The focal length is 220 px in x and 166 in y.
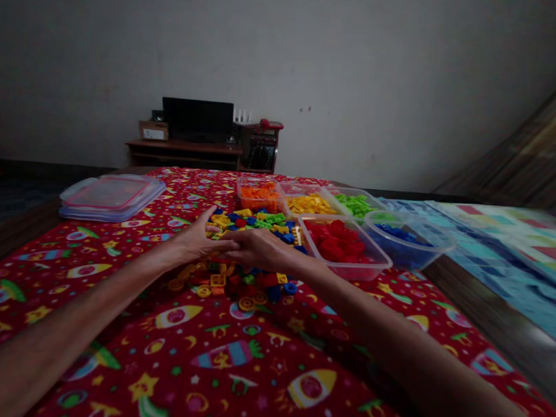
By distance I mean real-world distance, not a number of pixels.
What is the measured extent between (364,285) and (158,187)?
54.6 cm

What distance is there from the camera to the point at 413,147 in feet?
7.017

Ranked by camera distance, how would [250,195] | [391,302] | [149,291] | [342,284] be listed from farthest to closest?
[250,195], [391,302], [149,291], [342,284]

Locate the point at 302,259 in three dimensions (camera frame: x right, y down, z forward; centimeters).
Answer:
(2.8, 8.2, 26.6)

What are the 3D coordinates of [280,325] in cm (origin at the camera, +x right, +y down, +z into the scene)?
(0.2, 19.7, 28.1)

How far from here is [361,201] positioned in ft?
2.242

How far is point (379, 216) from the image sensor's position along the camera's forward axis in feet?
1.877

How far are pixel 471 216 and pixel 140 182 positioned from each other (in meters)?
1.817

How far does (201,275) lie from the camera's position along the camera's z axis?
1.086ft

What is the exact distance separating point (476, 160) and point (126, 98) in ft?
10.230

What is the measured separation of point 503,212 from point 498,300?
5.684 feet

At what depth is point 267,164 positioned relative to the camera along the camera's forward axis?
161.5 cm

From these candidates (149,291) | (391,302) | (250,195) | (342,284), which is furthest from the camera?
(250,195)

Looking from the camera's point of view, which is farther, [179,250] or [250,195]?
[250,195]

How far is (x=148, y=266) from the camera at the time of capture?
0.722 feet

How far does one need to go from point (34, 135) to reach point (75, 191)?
1872 millimetres

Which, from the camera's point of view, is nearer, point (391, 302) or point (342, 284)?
point (342, 284)

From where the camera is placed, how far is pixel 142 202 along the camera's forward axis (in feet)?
1.532

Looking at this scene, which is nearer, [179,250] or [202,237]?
[179,250]

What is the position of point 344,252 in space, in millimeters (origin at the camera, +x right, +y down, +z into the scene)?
(115, 102, 403)

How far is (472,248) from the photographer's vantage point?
1.119 m

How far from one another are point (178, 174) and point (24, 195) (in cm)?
187.9

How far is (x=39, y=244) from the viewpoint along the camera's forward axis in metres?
0.330
